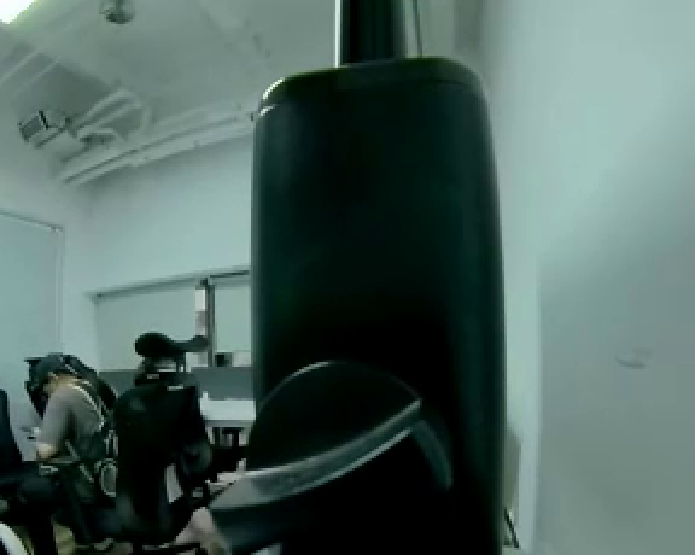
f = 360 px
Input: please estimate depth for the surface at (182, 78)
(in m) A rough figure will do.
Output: 3.2 m
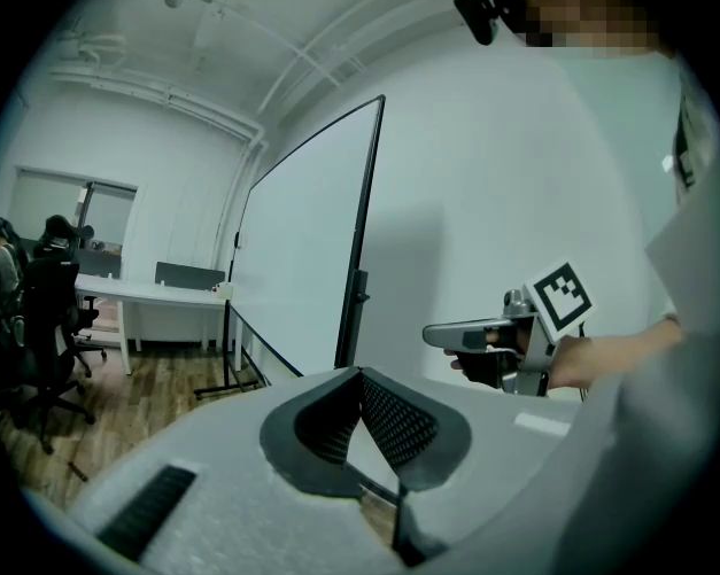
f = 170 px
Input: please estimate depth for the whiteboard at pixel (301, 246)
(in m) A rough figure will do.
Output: 0.5 m
